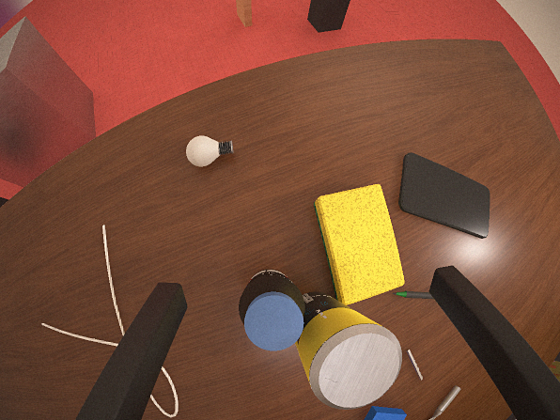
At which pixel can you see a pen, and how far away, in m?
(414, 294), 0.240 m

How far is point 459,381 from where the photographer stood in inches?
8.99

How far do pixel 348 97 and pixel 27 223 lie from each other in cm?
47.3

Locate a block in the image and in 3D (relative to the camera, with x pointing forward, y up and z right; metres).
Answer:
(383, 419), at (0.203, -0.240, 0.121)

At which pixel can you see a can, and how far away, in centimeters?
(346, 353), 10.8 centimeters

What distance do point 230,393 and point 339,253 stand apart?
7.43 inches

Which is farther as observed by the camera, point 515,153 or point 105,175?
point 515,153

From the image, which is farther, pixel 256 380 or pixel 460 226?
pixel 460 226

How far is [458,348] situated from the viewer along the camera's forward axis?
0.237 m

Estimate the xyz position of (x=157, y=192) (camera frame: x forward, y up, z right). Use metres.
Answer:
(0.251, 0.019, -0.132)

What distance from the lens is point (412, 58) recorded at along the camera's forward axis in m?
0.311

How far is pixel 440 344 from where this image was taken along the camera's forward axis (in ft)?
0.780

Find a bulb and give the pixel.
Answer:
(206, 150)

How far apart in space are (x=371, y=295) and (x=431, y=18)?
2448mm

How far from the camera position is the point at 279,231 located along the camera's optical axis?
0.252 m

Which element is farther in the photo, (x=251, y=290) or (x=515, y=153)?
(x=515, y=153)

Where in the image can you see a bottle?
(272, 311)

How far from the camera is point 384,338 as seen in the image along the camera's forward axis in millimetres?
111

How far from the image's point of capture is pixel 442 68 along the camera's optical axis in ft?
1.032

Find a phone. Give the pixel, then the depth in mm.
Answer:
(443, 196), 262 mm

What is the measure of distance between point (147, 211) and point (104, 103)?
138.5 cm

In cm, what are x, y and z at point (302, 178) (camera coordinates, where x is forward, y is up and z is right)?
(26.3, 3.3, 2.3)

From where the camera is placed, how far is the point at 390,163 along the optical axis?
27.3 centimetres
